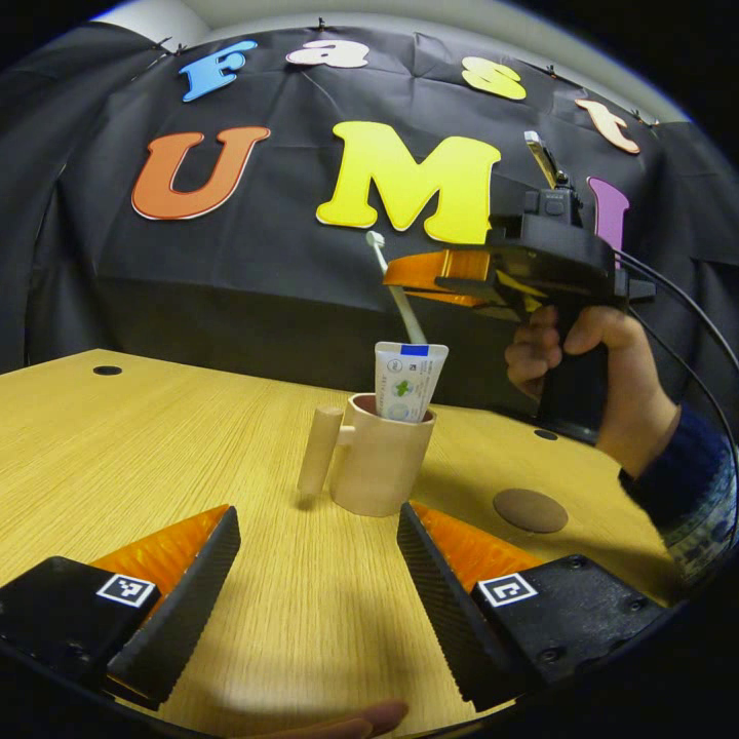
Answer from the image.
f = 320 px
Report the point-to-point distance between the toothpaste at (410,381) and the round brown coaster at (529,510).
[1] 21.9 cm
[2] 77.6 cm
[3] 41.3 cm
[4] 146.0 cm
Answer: 1
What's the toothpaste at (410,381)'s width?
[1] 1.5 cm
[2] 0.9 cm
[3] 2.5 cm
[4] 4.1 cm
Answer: 4
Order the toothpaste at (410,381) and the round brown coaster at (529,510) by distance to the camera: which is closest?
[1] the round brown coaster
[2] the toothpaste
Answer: 2
